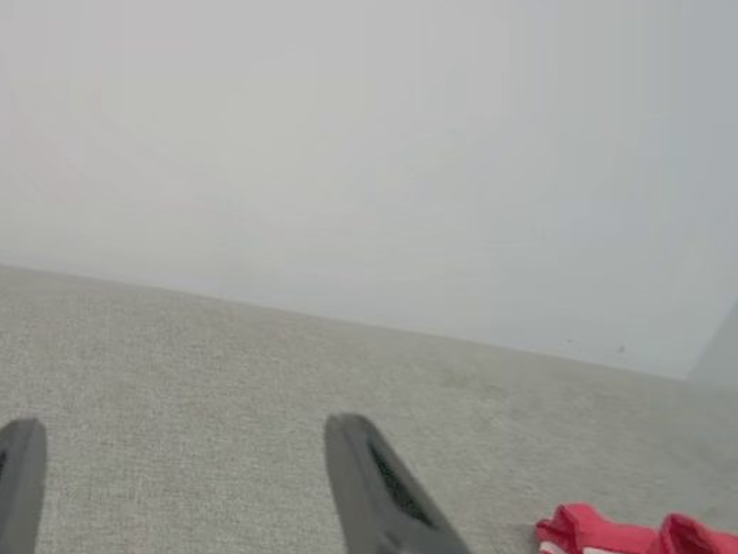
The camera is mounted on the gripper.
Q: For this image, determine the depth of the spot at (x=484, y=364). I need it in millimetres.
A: 513 mm
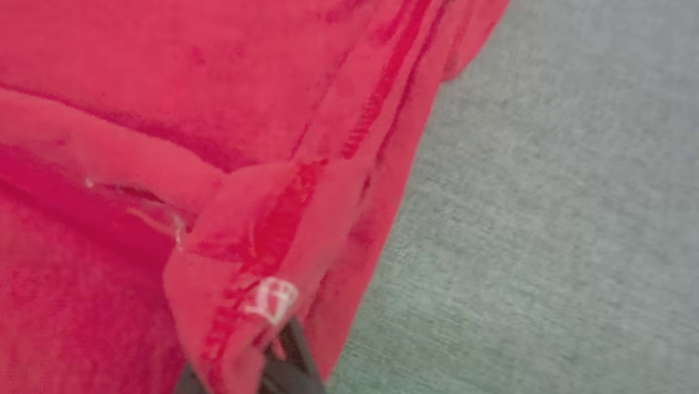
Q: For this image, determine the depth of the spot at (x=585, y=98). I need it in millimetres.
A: 174 mm
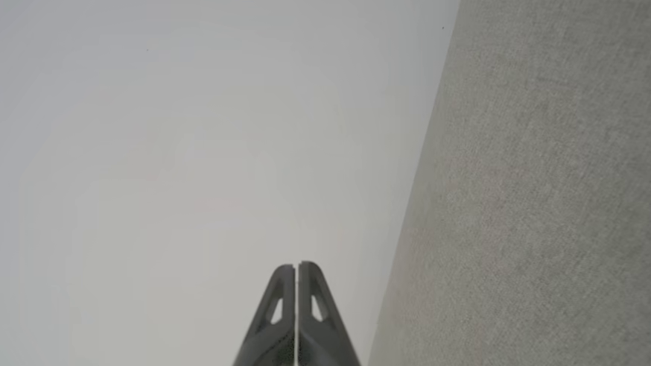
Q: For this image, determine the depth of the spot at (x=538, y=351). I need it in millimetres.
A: 200 mm
